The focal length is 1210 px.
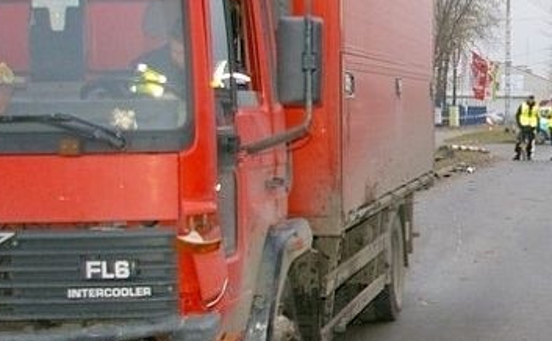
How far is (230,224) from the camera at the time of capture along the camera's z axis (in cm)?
542

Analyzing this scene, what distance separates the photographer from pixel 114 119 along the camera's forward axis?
486 cm

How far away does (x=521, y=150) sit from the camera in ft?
119

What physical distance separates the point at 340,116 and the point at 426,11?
4.37 metres

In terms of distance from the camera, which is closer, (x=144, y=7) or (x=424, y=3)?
(x=144, y=7)

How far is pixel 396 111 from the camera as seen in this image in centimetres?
924

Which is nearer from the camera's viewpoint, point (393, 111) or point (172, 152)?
point (172, 152)

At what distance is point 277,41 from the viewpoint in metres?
5.90

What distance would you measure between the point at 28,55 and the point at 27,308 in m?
1.02

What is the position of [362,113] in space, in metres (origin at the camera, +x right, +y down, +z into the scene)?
(0.54, -0.36, 7.56)

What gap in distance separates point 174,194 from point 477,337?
199 inches

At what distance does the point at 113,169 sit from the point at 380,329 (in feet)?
17.9

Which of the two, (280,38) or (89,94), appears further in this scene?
(280,38)

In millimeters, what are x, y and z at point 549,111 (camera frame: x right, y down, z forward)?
(8997, -1928, 39305)

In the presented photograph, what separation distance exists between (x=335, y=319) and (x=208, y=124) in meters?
2.95

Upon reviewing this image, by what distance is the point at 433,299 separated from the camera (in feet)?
36.9

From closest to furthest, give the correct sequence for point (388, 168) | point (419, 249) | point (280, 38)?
point (280, 38) < point (388, 168) < point (419, 249)

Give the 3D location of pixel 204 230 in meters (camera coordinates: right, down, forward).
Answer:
(-0.29, 0.25, 4.94)

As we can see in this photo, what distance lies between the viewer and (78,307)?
4.81 meters

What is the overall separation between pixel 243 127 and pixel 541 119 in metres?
40.7

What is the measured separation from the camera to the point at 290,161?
259 inches

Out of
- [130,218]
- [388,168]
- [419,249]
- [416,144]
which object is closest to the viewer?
[130,218]

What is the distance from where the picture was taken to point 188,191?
15.9ft
